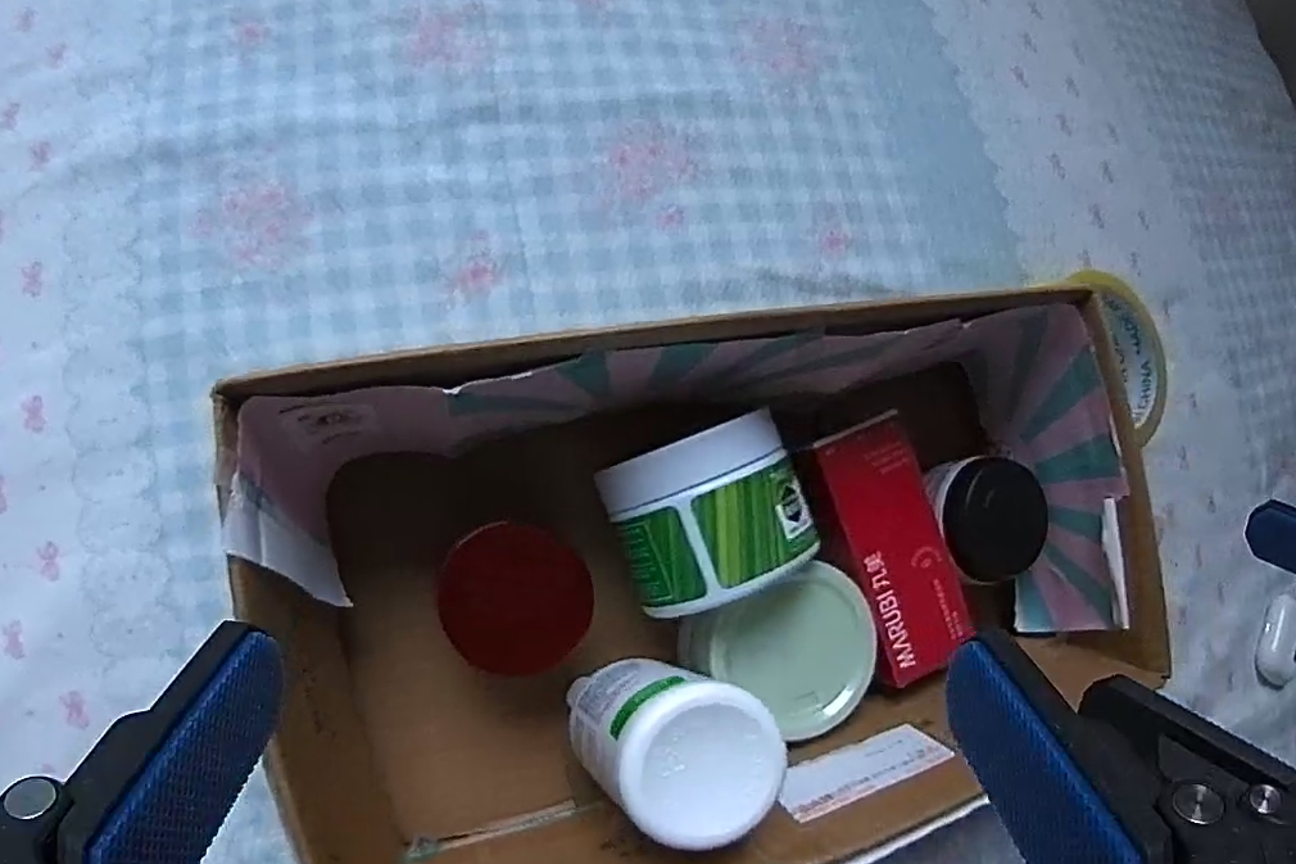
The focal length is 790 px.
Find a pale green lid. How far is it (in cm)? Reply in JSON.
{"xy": [785, 663], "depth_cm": 27.8}
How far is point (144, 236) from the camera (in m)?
0.287
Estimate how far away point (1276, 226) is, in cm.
45.6
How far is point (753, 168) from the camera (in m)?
0.353
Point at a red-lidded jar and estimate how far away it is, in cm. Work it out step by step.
Location: (516, 598)
Edge pixels: (435, 599), (594, 599)
Span in the image = 594 - 435 = 159 px
True span ≈ 5.3 cm
Distance from the camera = focal length * true span / span in the image = 790 * 5.3 / 159 = 26.3 cm
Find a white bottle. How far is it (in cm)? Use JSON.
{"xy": [683, 752], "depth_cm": 19.9}
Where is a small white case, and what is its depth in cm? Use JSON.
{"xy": [1282, 637], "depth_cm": 37.2}
